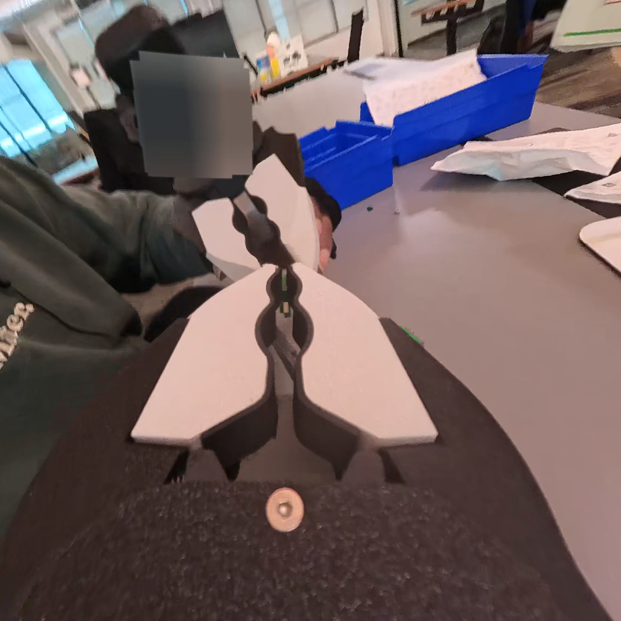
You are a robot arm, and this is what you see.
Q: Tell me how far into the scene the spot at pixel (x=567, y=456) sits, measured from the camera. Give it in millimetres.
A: 239 millimetres
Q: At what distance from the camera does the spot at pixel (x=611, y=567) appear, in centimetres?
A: 19.9 centimetres
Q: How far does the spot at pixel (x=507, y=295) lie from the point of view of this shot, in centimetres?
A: 34.6 centimetres
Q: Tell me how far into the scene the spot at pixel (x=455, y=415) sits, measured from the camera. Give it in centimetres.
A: 7.3 centimetres
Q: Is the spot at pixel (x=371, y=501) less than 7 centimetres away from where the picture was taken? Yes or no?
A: yes
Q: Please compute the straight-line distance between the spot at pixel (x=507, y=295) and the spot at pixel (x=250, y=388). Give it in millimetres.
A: 349 millimetres
